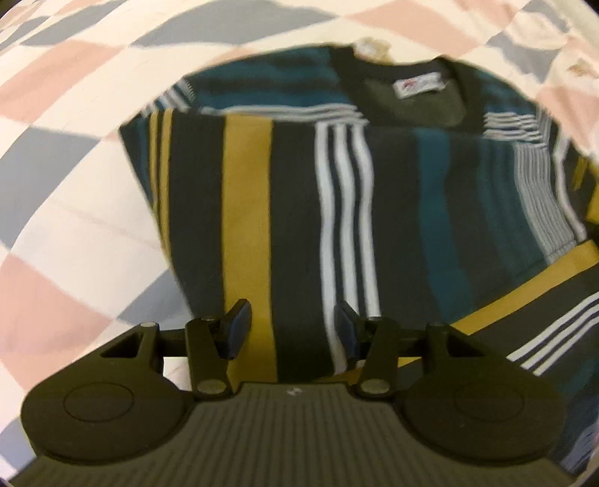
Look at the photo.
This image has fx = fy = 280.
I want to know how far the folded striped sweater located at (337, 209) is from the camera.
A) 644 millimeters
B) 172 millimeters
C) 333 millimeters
B
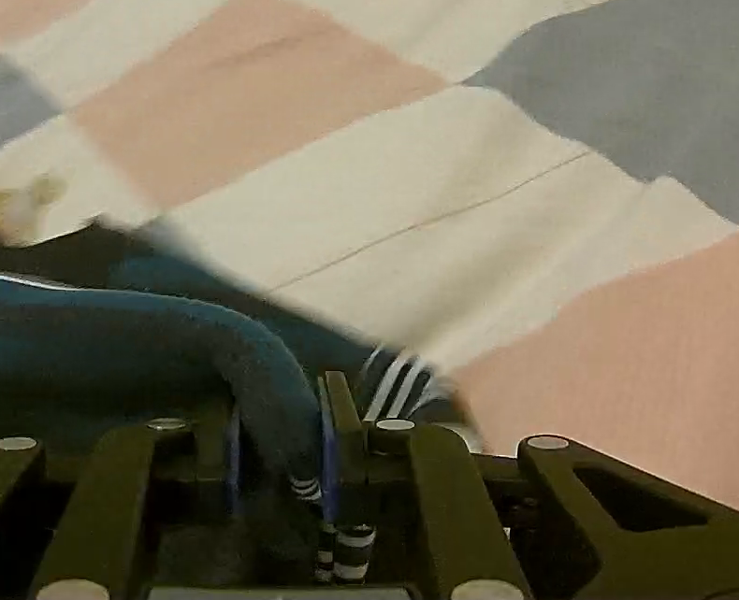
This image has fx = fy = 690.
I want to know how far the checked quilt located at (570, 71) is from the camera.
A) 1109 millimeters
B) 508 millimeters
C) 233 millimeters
C
